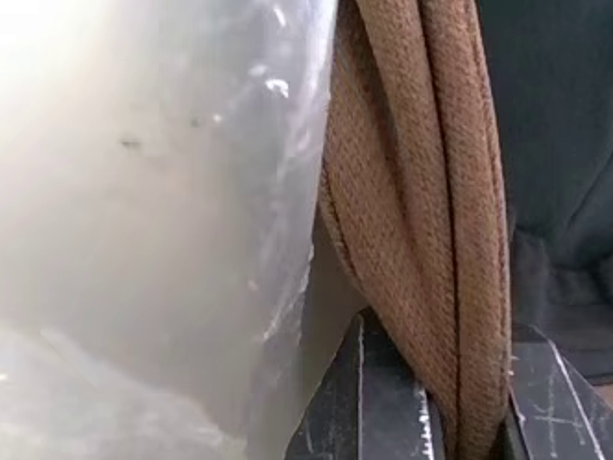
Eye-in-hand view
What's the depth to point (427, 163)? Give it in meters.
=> 0.069 meters
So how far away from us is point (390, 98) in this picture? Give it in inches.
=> 2.8 inches
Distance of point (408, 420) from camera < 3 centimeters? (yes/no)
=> no
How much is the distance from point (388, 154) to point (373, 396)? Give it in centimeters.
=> 2.3 centimeters
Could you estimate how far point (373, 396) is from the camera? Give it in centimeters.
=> 6.8 centimeters
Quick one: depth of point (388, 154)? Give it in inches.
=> 2.8 inches
